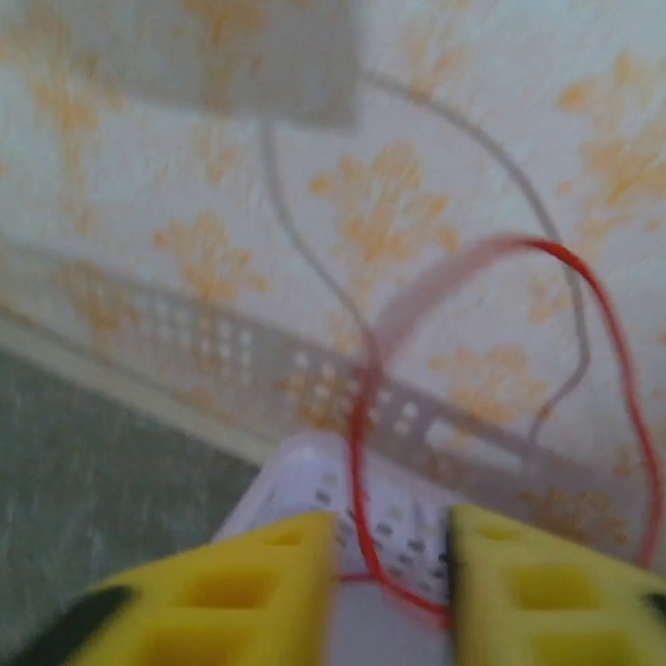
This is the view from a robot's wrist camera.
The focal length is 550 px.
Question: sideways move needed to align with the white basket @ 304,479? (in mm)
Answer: Left 33mm.

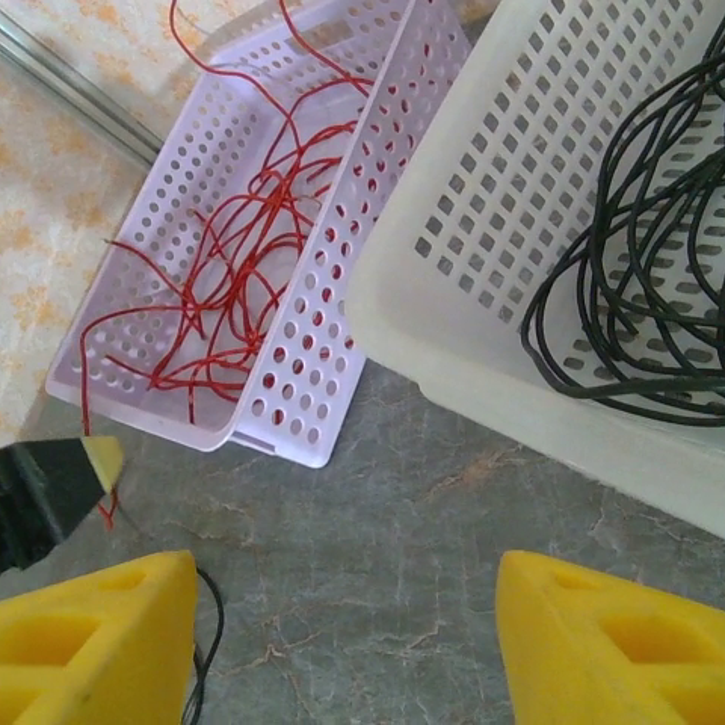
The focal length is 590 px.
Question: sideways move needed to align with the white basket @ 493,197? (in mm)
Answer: Right 64mm.

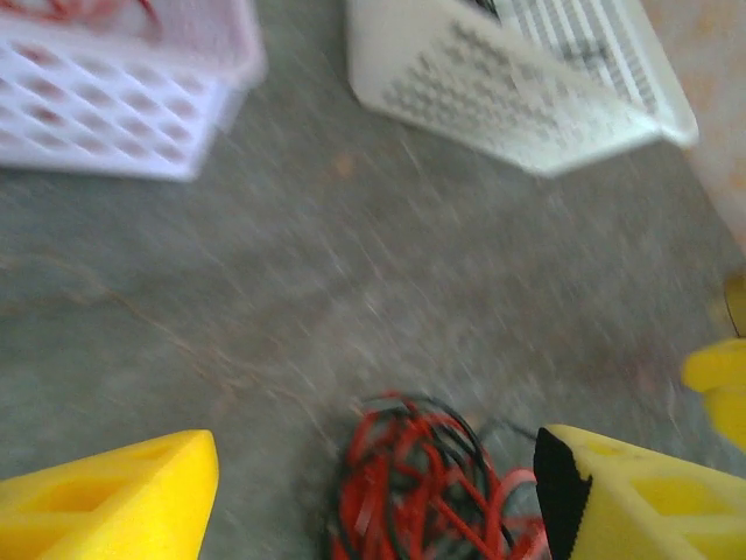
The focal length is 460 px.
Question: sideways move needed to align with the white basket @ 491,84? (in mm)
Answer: Right 70mm.

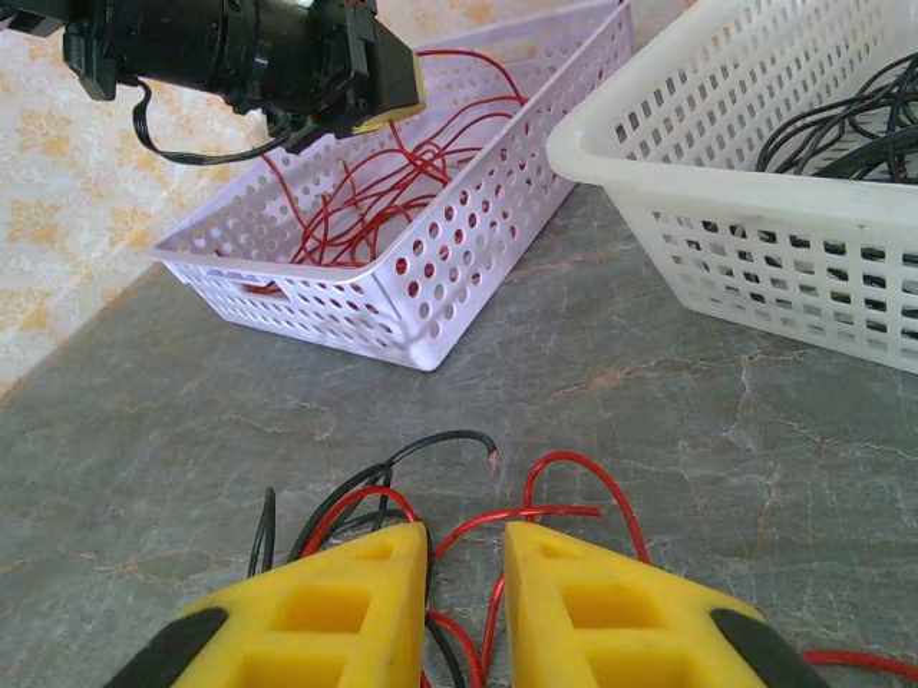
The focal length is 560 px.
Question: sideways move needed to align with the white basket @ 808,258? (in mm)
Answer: Right 112mm.

